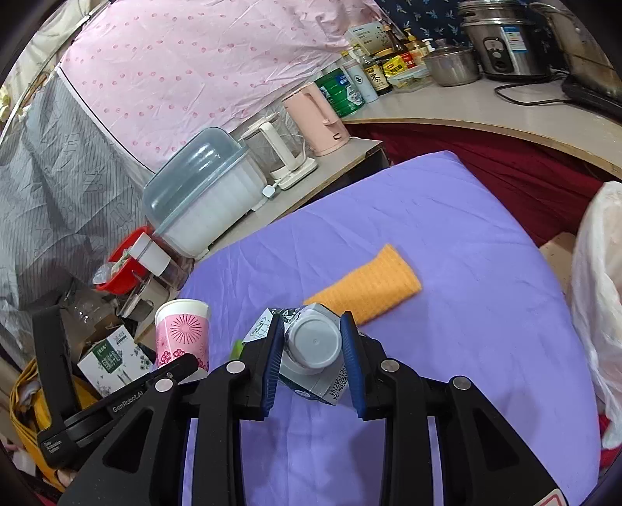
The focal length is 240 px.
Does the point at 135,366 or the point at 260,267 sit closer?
the point at 260,267

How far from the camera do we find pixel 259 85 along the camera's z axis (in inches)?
27.77

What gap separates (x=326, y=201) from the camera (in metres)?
0.455

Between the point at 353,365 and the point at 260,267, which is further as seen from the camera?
the point at 260,267

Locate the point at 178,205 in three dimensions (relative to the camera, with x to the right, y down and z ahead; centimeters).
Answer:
(-38.9, -16.3, 61.0)

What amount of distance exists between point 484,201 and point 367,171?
1.438 ft

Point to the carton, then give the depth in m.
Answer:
(311,350), 0.114 m

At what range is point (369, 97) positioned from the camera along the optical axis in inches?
29.64

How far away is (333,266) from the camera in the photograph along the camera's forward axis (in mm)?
323

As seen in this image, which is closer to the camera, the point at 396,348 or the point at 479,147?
the point at 396,348

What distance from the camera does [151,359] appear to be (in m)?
0.710

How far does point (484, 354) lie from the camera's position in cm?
15.1

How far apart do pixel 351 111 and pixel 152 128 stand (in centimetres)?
73.7

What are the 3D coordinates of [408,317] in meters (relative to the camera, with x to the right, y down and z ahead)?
(0.092, 0.054, 0.216)

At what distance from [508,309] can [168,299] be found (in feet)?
2.752

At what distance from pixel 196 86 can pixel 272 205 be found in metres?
0.551

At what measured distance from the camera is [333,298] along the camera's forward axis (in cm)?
26.9

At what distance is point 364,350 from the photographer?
87 millimetres
